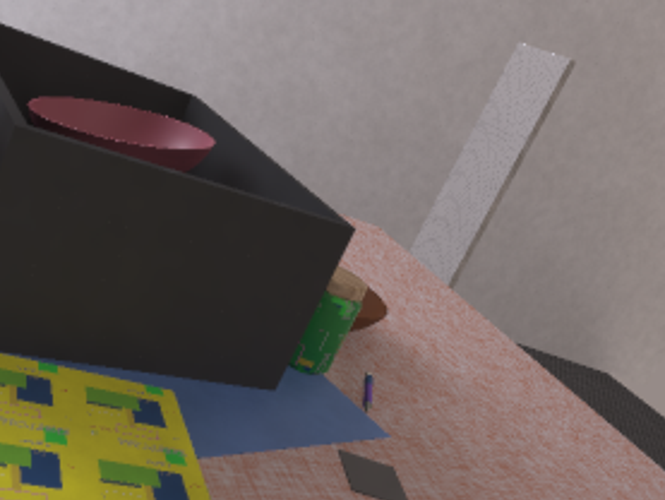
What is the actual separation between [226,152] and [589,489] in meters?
0.533

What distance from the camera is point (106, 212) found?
1.856 ft

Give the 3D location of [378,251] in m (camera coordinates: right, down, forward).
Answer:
(0.081, 0.002, 1.454)

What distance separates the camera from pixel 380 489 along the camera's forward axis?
0.651m

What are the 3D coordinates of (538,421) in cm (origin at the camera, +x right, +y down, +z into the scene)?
(25.1, 21.0, 99.3)

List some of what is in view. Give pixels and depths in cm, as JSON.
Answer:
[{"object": "tile", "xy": [373, 479], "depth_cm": 66.0}, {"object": "bowl", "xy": [123, 128], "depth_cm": 87.7}, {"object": "book", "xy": [92, 498], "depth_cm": 46.2}]

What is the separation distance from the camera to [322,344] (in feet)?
2.568

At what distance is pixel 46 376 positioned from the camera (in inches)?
21.89

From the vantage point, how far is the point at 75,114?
0.847 m

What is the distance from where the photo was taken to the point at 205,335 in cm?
66.0

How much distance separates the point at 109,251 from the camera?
581 millimetres

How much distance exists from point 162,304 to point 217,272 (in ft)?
0.167

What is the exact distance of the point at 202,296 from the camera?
2.104ft
